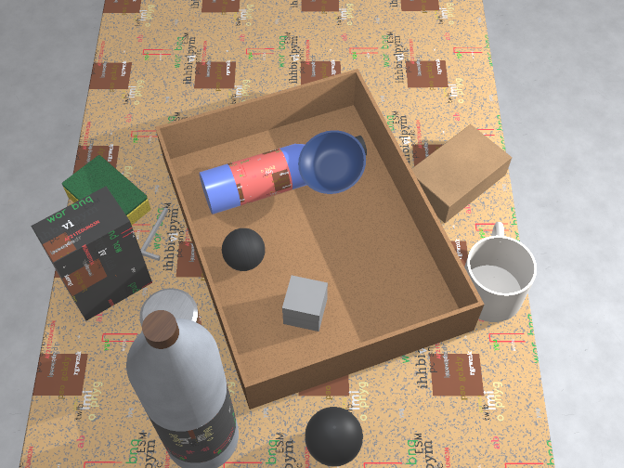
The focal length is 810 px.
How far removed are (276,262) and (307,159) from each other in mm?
146

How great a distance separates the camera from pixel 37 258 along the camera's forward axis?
1.854 m

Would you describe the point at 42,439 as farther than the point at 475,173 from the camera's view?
No

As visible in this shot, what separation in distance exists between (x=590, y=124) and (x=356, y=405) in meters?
1.334

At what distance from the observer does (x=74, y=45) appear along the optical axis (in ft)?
7.205

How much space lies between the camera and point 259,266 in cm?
108.1

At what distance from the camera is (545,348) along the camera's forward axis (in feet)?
5.704

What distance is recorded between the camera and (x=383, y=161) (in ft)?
3.833

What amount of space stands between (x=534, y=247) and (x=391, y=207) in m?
0.842

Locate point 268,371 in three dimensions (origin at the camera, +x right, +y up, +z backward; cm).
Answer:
(-5.3, -17.1, -100.4)

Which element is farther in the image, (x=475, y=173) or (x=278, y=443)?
(x=475, y=173)

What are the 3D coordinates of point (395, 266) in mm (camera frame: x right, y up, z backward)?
(110, -43, -1081)

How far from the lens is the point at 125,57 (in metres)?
1.280

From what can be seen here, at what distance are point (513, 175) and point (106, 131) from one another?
43.45 inches

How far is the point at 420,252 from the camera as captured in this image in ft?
3.583

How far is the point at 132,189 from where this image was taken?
110.7 centimetres

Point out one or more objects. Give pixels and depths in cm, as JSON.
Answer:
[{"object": "ball", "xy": [333, 436], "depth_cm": 89.9}, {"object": "hex key", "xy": [152, 235], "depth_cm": 110.4}, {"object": "bottle", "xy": [253, 177], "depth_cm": 108.8}, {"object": "box", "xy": [94, 252], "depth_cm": 94.2}]

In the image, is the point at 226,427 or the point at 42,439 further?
the point at 42,439
